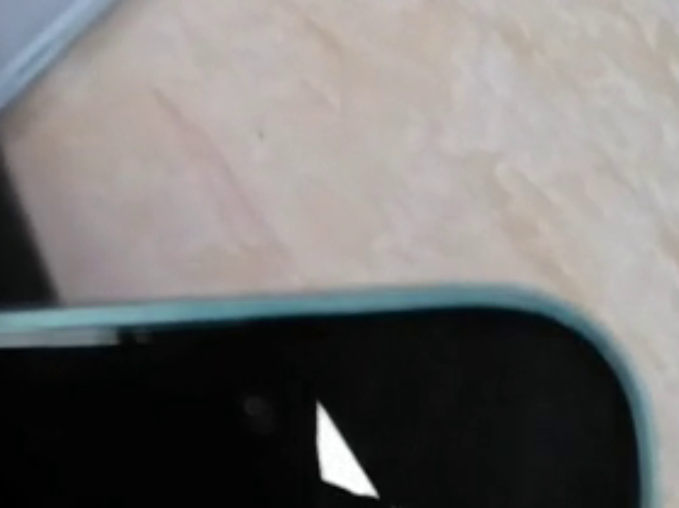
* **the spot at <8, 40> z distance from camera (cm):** 31.4
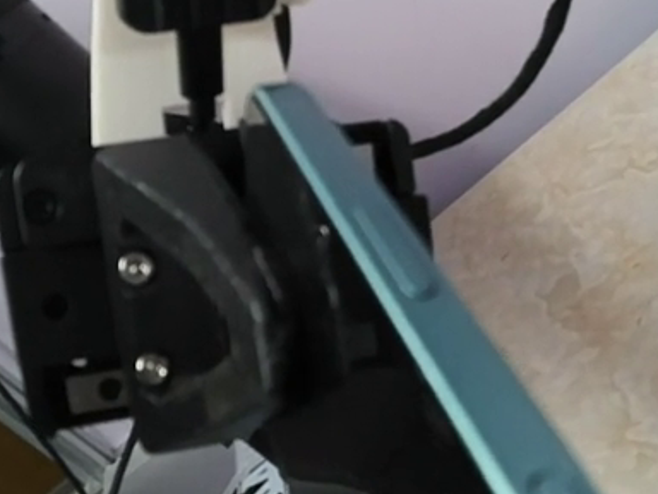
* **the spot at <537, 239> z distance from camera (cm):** 56.8
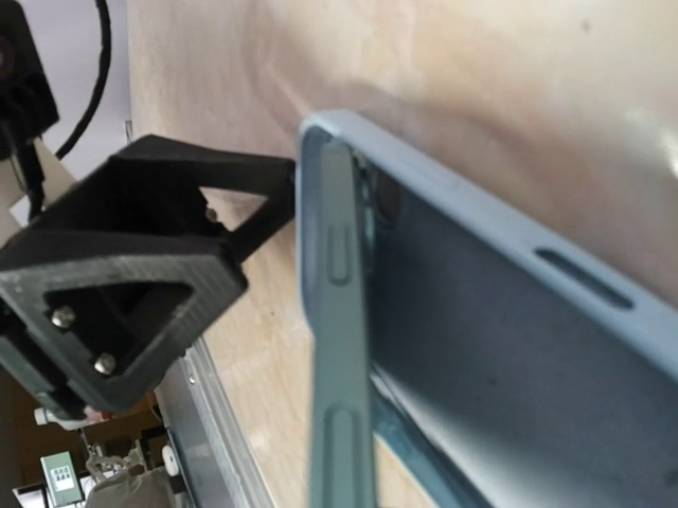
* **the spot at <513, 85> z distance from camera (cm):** 9.5
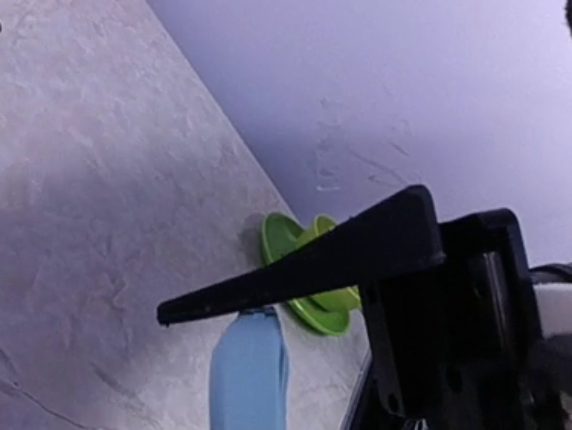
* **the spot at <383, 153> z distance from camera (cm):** 72.6
